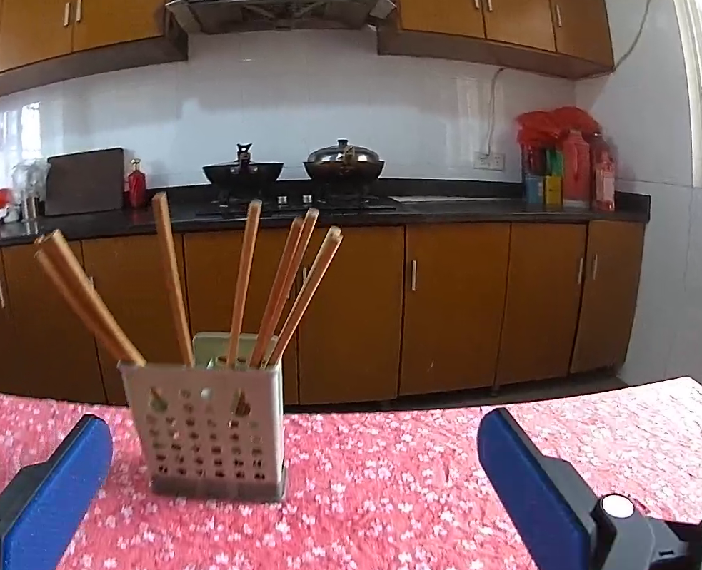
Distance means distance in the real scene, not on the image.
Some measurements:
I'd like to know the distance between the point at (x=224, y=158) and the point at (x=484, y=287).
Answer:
Roughly 4 feet
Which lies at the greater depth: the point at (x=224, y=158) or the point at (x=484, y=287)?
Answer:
The point at (x=224, y=158)
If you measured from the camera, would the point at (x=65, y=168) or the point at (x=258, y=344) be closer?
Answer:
The point at (x=258, y=344)
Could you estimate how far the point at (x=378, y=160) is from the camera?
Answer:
Roughly 5 feet
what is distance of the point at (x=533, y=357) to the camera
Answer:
Roughly 6 feet
